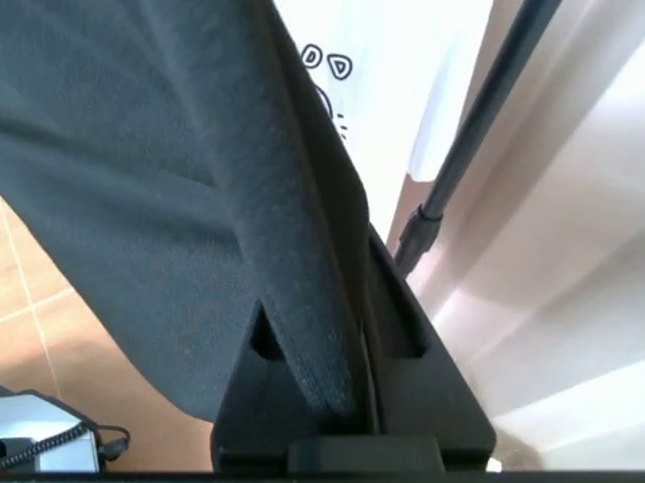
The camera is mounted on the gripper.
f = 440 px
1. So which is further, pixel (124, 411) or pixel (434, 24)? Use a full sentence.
Between pixel (124, 411) and pixel (434, 24), the greater distance from the camera belongs to pixel (124, 411).
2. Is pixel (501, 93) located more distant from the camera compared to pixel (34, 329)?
Nope
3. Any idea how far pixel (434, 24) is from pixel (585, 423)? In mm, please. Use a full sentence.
The actual distance between pixel (434, 24) and pixel (585, 423) is close to 640 millimeters.
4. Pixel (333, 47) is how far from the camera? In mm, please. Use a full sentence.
From the viewpoint of this photo, pixel (333, 47) is 539 millimeters away.
